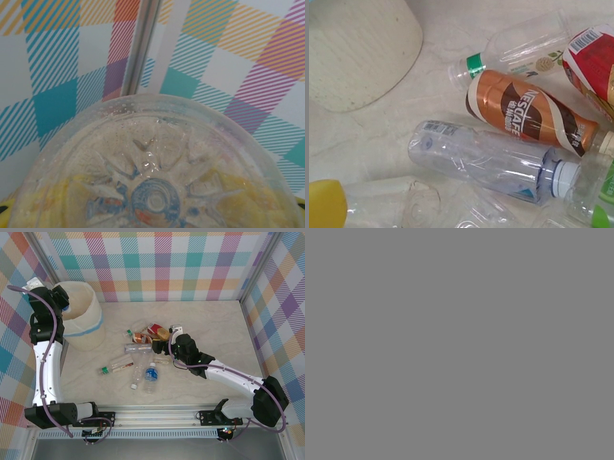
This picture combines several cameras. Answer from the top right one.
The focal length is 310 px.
Counting only the direction the gripper points, the bin seen at (x=331, y=44) is ahead of the jaw tips by 30 centimeters.
In the photo, the bin seen at (x=331, y=44) is found to the left of the gripper.
